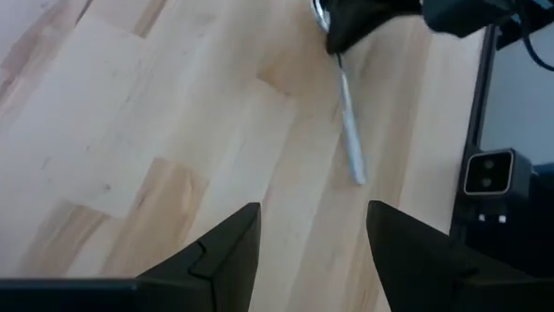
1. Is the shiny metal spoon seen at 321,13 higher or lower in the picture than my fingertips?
In the picture, the shiny metal spoon seen at 321,13 appears higher than the fingertips.
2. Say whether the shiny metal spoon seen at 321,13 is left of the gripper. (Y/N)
N.
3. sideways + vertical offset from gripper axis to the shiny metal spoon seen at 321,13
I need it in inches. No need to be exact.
It's 1 inch right and 3 inches up in the gripper's frame.
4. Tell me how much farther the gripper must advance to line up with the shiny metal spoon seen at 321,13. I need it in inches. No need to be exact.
8 inches more.
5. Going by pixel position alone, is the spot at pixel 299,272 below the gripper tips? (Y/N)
Y.
